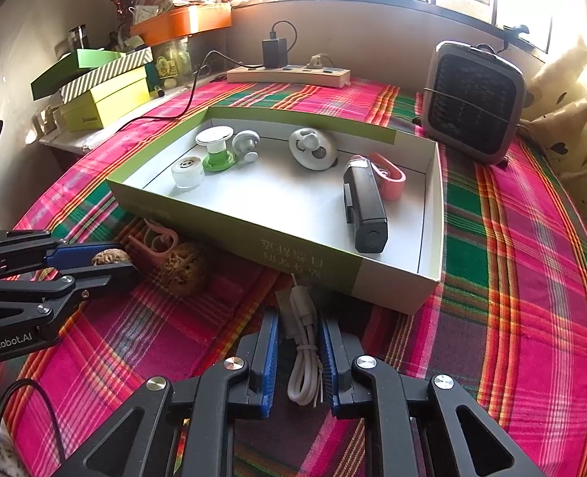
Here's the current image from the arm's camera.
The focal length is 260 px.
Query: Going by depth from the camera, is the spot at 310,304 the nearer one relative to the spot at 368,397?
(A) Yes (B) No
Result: (B) No
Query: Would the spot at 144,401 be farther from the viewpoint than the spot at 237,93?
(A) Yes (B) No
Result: (B) No
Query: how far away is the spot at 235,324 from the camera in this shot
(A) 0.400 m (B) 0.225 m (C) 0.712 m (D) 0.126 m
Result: (D) 0.126 m
